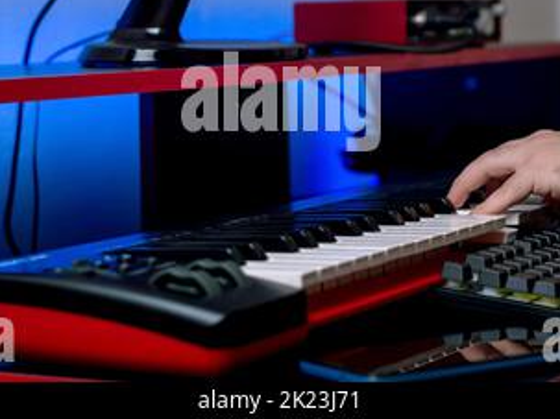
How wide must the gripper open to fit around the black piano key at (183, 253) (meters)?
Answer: 0.01 m.
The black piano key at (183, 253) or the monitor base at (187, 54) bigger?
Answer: The monitor base.
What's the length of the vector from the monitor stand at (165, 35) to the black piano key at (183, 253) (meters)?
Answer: 0.40 m.
